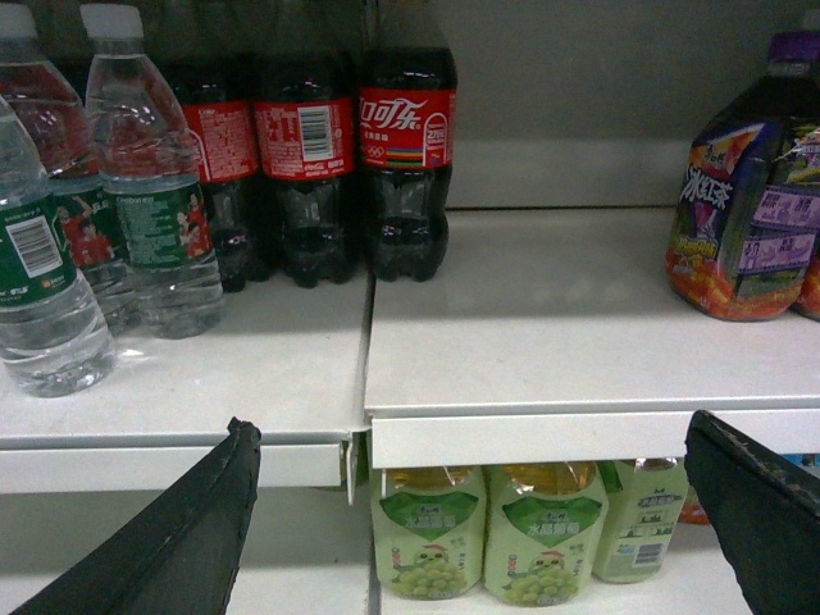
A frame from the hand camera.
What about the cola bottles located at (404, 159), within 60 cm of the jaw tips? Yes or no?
yes

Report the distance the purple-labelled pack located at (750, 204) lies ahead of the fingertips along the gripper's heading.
27.3 cm

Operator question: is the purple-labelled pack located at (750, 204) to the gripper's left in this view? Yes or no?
no

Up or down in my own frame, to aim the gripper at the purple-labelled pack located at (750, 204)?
down

